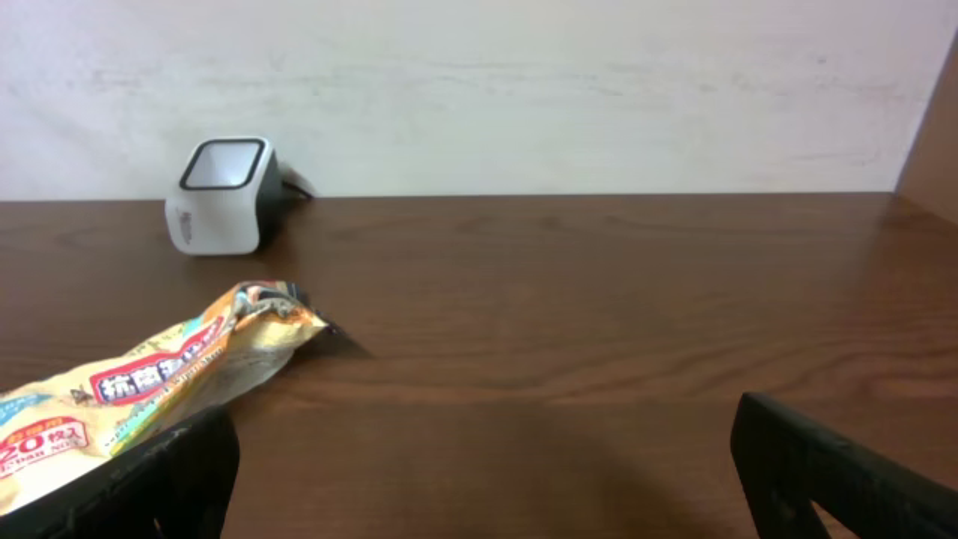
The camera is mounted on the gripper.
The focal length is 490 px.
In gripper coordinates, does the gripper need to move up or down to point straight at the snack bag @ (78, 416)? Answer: down
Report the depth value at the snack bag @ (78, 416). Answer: around 26.3 cm
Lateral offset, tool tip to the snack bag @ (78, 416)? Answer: left 21.7 cm
